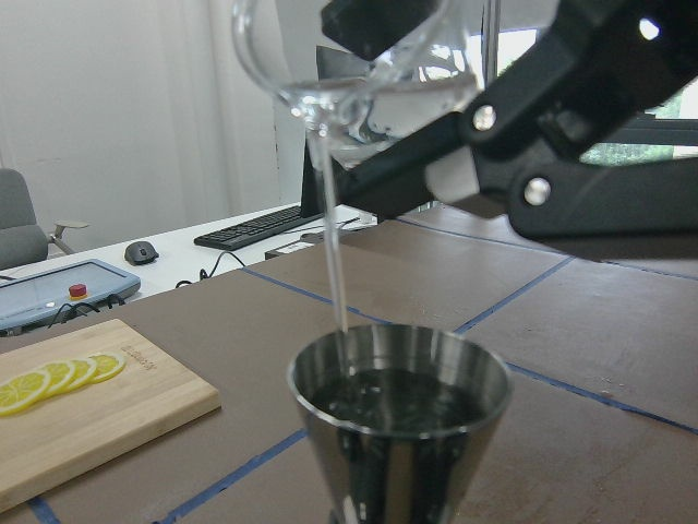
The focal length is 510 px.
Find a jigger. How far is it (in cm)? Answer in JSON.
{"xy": [400, 403], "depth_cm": 15.7}
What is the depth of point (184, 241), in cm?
138.1
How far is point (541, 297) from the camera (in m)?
0.699
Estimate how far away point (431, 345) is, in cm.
16.3
